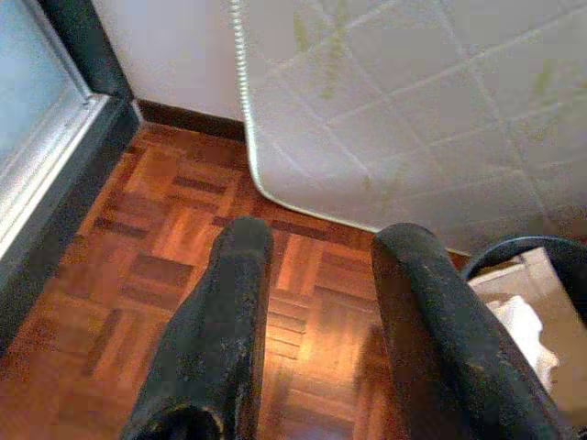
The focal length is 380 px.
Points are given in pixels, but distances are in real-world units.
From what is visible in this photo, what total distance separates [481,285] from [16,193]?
2.694ft

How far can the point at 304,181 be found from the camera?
0.711 meters

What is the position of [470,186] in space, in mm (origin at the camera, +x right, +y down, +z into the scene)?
(267, -49, 583)

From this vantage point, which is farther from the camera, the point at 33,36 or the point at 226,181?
the point at 226,181

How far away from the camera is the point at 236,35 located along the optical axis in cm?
45.9

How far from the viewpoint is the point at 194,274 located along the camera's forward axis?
0.758 meters

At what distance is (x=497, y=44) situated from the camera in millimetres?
382

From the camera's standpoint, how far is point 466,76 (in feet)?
1.387

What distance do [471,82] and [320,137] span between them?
225mm

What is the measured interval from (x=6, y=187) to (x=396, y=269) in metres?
0.826

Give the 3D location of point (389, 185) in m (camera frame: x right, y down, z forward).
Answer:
(0.155, -0.055, 0.639)

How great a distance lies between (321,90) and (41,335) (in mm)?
663

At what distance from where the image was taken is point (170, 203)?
82.7cm

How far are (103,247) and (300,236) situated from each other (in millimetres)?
411

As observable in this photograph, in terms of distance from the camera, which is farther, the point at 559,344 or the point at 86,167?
the point at 86,167

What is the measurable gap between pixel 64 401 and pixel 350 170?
62.7cm

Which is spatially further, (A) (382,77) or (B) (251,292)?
(A) (382,77)

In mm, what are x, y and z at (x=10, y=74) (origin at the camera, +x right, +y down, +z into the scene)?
(-496, -247, 645)

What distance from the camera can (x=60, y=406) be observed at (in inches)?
24.93

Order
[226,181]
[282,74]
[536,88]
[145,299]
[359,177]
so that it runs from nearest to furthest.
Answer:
[536,88]
[282,74]
[359,177]
[145,299]
[226,181]

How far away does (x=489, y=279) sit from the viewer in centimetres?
54.7

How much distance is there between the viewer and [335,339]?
0.703m

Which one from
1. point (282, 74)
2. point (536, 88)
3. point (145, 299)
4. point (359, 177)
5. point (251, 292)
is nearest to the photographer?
point (251, 292)
